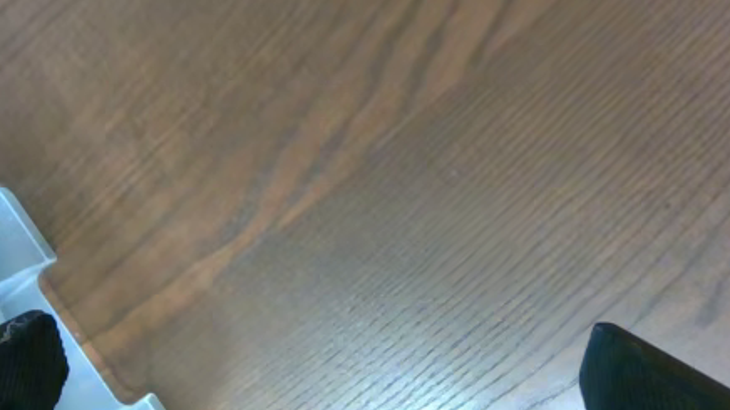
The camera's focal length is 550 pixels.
The range from the camera to point <109, 2> is 30.9 centimetres.
The scene depth at point <64, 198> is 32.5 centimetres.
The Euclidean distance from point <340, 64> to point <638, 71> measures 15.6 centimetres.
Measured from the camera, point <400, 216> is 30.8 centimetres away.
